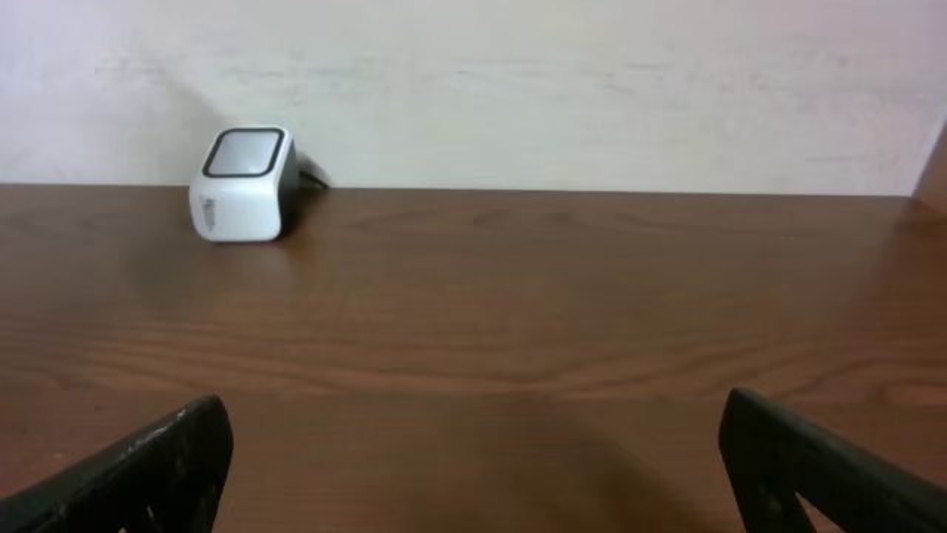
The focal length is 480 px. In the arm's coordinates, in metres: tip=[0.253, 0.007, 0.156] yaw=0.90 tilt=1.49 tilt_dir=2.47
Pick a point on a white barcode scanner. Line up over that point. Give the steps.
White barcode scanner: at (244, 185)
Spot straight below the gripper: below the picture
Offset right in the picture ≈ -0.220 m
Offset up in the picture ≈ 0.368 m
Picture right, in the arm's axes = (cos(yaw), sin(yaw)) = (cos(0.90), sin(0.90)) = (0.622, 0.783)
Picture up, in the arm's axes = (-sin(yaw), cos(yaw)) = (-0.783, 0.622)
Move = offset right × picture right + offset up × picture up = -0.220 × (0.622, 0.783) + 0.368 × (-0.783, 0.622) = (-0.425, 0.057) m
Goal = tip + move = (0.253, 0.007) + (-0.425, 0.057) = (-0.172, 0.064) m
Distance to move = √((-0.425)² + 0.057²) = 0.429 m
Already lined up (within 0.02 m)? 0.429 ≥ 0.02, so no
